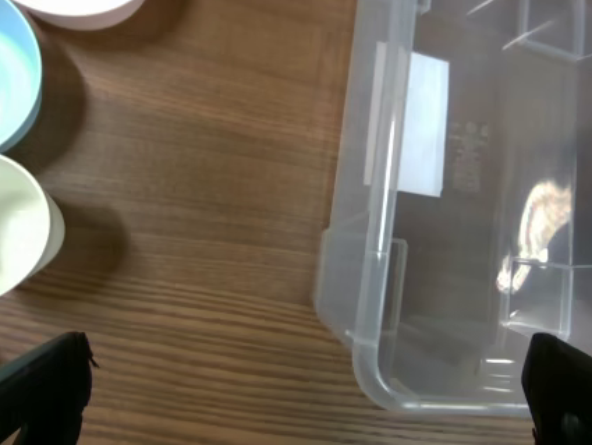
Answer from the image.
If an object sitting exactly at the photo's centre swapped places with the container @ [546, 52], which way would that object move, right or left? Right.
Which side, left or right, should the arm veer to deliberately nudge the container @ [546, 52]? Right.
